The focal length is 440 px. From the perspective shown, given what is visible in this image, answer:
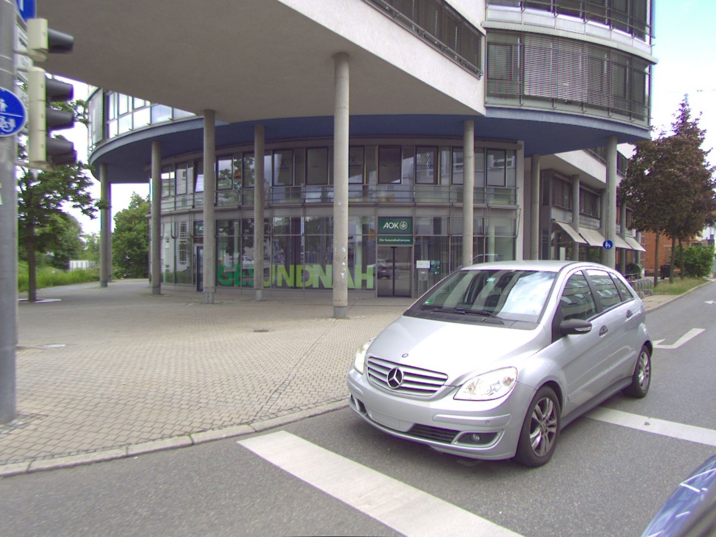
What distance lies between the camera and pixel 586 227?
30.8 m

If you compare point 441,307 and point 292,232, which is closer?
point 441,307

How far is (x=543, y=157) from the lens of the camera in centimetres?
2493

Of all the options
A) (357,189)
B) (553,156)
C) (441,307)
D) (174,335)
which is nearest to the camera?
(441,307)

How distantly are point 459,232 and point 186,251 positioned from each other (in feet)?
46.4

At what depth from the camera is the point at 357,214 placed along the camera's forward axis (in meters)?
19.9

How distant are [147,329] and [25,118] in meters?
6.04

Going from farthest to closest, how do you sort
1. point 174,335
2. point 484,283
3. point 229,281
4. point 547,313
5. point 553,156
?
point 553,156 → point 229,281 → point 174,335 → point 484,283 → point 547,313

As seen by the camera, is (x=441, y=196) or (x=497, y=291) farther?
(x=441, y=196)

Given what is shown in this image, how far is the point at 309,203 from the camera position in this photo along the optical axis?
777 inches

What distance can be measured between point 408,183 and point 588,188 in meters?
19.7

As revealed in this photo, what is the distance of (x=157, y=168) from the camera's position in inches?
994

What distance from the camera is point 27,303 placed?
49.9 ft

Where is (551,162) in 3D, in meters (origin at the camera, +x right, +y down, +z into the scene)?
(11.24, -5.94, 26.35)

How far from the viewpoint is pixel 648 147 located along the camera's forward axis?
25.5 metres

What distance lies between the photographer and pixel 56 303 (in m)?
15.1

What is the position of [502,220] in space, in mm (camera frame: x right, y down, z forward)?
(6749, -2183, 21128)

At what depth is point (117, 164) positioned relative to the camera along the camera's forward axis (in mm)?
25958

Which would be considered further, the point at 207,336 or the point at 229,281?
the point at 229,281

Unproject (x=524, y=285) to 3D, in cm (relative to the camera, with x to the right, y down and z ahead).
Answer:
(226, 22, 617)

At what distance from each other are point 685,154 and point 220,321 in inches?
1318

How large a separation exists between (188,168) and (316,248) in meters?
8.38

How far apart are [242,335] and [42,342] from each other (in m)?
3.21
